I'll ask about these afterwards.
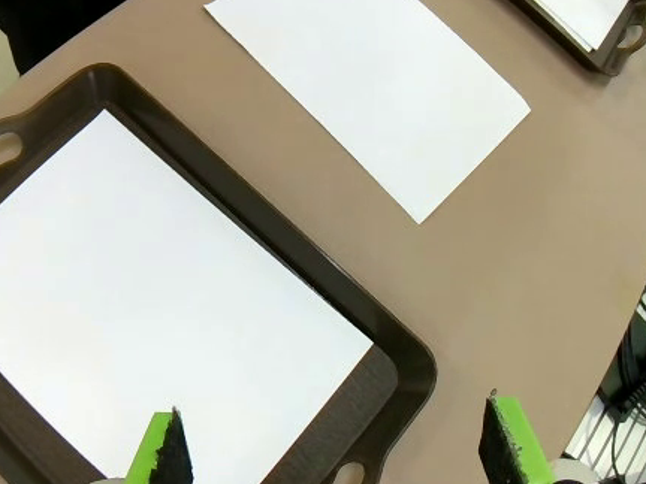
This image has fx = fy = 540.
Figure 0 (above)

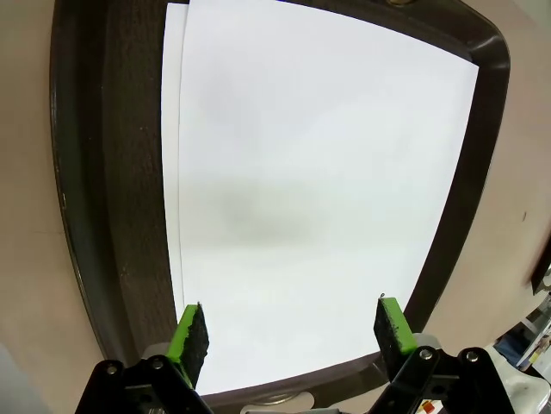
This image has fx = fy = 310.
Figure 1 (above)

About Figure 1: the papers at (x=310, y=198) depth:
18.8 cm
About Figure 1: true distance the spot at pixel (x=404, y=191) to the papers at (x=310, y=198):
7.9 cm
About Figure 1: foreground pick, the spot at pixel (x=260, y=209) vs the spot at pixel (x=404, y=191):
The spot at pixel (x=260, y=209)
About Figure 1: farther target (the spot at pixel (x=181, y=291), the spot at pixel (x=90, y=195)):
The spot at pixel (x=181, y=291)
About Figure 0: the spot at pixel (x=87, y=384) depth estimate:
35.8 cm
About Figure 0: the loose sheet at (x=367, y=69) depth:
51.6 cm
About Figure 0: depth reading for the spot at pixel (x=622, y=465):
61.6 cm
